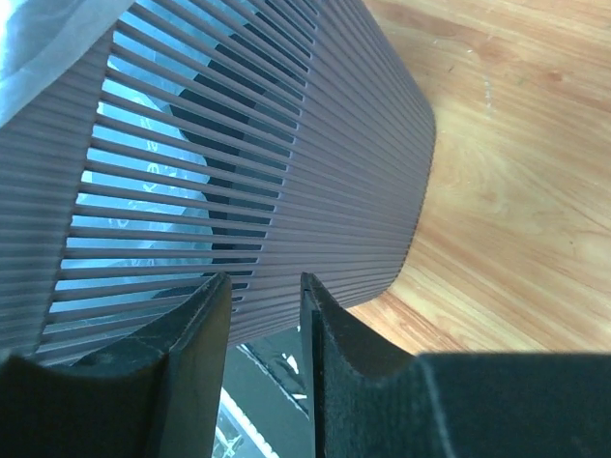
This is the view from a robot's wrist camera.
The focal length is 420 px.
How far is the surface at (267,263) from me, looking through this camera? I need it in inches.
7.3 inches.

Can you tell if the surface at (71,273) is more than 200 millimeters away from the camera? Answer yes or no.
No.

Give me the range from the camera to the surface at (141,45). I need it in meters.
0.125 meters.

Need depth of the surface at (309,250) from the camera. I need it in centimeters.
21.3 centimeters.

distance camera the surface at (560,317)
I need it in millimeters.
279 millimeters.

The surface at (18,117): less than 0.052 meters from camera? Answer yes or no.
No.

